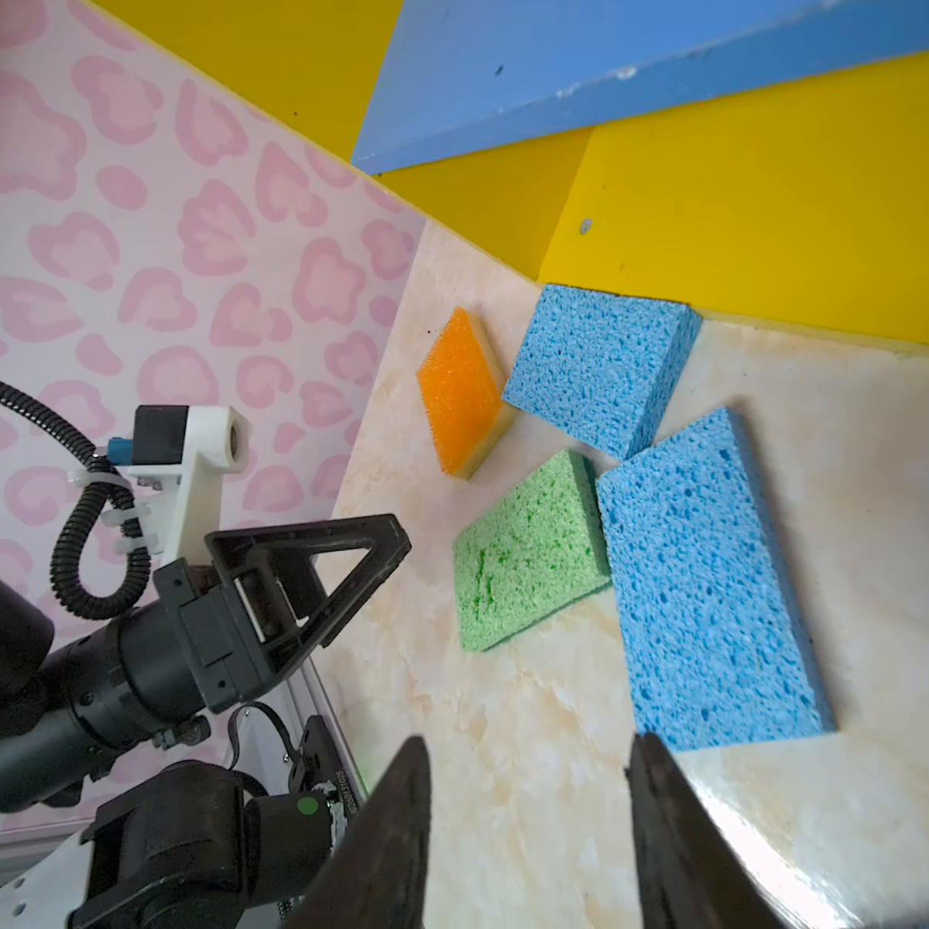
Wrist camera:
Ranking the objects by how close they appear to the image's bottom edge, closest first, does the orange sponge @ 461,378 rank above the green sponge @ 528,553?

no

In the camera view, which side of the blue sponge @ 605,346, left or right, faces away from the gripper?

right

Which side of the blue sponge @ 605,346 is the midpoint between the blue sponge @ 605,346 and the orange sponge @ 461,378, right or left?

left

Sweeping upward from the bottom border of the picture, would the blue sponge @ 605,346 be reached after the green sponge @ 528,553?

yes

